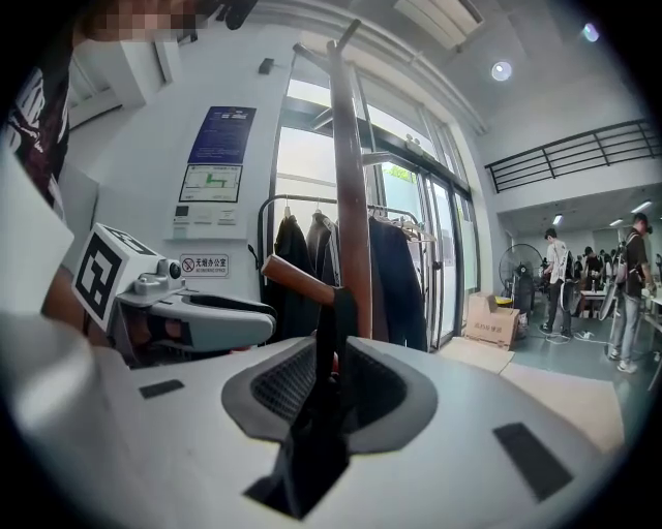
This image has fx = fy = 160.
### What's the distance from my viewpoint to point [254, 234]? Tell me briefly.
The camera depth at point [254, 234] is 66.9 centimeters.

### What's the distance from my viewpoint to point [254, 324]? Tell me briefly.
The camera depth at point [254, 324] is 11.6 centimeters.

### What's the distance from my viewpoint to point [218, 199]? Tell me briefly.
The camera depth at point [218, 199] is 60.5 centimeters.

### What's the distance from my viewpoint to point [280, 235]? Tell me briefly.
The camera depth at point [280, 235] is 75.7 centimeters.

